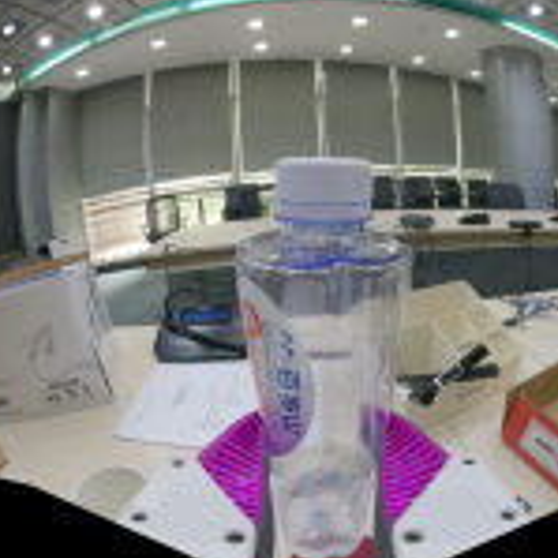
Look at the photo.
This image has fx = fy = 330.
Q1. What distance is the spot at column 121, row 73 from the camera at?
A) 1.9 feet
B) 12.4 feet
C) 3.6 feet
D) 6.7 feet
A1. B

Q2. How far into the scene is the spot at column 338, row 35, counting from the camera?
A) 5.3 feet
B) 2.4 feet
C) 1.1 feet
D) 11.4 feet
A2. D

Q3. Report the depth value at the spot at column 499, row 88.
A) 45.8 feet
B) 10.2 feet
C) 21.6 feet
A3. B

